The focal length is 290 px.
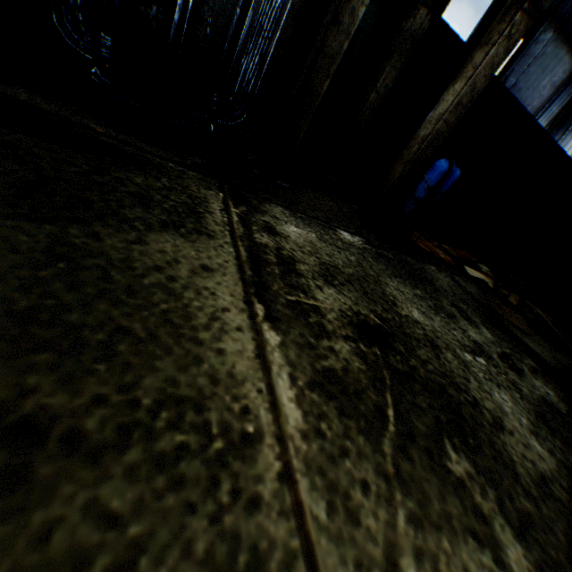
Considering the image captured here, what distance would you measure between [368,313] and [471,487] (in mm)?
1286

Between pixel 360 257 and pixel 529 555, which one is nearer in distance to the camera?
pixel 529 555

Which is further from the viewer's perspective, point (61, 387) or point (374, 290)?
point (374, 290)

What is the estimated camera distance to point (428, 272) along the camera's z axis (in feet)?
14.8

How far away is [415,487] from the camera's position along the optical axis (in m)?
1.34

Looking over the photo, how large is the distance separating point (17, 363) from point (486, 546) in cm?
205

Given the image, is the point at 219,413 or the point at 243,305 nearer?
the point at 219,413

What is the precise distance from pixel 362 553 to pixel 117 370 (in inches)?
43.9

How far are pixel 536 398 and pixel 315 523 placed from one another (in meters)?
3.00

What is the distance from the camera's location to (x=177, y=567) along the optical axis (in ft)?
2.54

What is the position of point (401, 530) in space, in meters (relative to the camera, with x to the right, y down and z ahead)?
(0.47, 0.99, 1.16)

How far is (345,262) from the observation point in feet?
10.2

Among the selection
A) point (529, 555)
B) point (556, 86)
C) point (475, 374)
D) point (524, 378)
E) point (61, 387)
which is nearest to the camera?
point (61, 387)

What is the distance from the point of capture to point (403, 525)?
1176 mm

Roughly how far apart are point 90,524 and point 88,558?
0.07 m

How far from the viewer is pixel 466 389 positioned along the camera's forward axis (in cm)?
229

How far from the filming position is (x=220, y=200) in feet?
8.94

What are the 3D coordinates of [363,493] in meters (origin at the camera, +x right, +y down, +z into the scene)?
(0.32, 0.87, 1.19)

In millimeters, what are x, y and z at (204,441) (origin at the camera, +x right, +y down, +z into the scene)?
(-300, 569, 1049)

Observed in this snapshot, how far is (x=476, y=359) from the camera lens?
283cm

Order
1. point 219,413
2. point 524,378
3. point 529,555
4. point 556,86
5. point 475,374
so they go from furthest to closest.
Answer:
point 556,86 > point 524,378 > point 475,374 > point 529,555 > point 219,413

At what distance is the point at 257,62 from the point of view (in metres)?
3.94

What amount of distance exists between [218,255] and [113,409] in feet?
3.99
